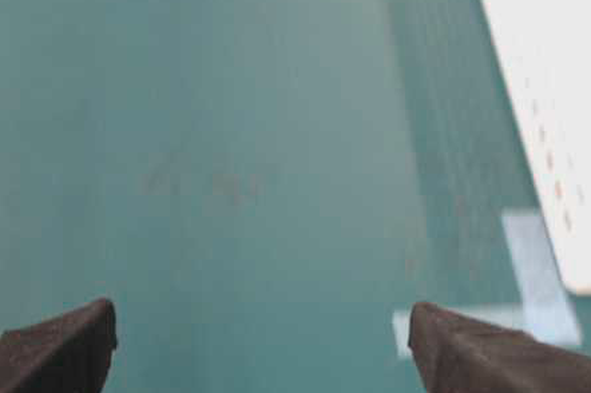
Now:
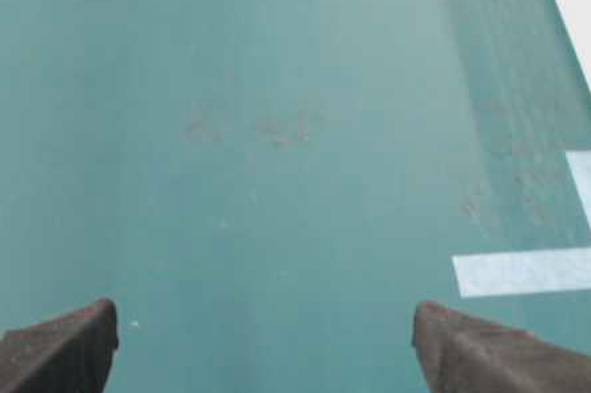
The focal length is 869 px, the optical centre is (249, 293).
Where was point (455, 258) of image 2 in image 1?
[395, 316]
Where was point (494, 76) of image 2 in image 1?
[439, 135]
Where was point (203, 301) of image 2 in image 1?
[161, 352]
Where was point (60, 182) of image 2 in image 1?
[27, 228]
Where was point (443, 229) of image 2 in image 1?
[385, 286]
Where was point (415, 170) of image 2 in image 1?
[362, 227]
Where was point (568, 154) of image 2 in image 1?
[504, 216]
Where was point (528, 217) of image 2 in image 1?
[464, 277]
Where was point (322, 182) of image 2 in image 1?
[276, 236]
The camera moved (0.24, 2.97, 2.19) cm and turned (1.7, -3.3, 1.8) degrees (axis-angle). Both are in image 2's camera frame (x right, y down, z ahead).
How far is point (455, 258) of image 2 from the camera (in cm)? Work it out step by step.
Same point in image 1: (395, 316)
Lens distortion: small
Corrected for the turn = (395, 316) rotated by (-1.7, 3.3, -1.8) degrees = (448, 337)
Disparity in y = 337 - 258 = 79 px
Pixels from centre = 337 - 293 = 44 px
Depth = (focal length * move down - pixels from centre * move ahead) / disparity = (869 * 2.97 - 44 * 2.19) / 79 = (2580.93 - 96.36) / 79 = 2484.57 / 79 = 31.5 cm
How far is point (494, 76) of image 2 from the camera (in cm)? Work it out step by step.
Same point in image 1: (439, 135)
Lens distortion: small
Corrected for the turn = (439, 135) rotated by (-1.7, 3.3, -1.8) degrees = (486, 153)
Disparity in y = 153 - 76 = 77 px
Pixels from centre = 153 - 293 = -140 px
Depth = (focal length * move down - pixels from centre * move ahead) / disparity = (869 * 2.97 - (-140) * 2.19) / 77 = (2580.93 - (-306.6)) / 77 = 2887.53 / 77 = 37.5 cm
